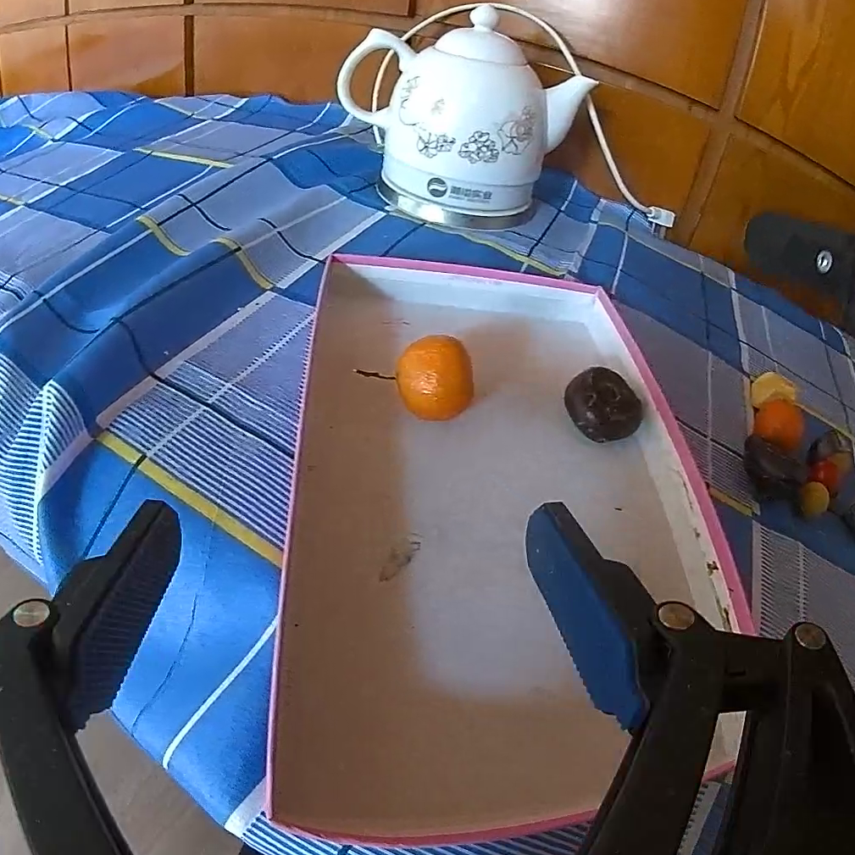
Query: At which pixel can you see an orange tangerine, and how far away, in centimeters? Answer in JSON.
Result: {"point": [435, 378], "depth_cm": 24.0}
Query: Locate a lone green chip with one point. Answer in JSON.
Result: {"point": null}
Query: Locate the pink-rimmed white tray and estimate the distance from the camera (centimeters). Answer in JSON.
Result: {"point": [679, 443], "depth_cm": 22.6}
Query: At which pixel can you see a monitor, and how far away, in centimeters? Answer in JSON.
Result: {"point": null, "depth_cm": null}
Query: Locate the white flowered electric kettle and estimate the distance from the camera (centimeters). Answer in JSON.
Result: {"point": [471, 128], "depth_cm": 38.8}
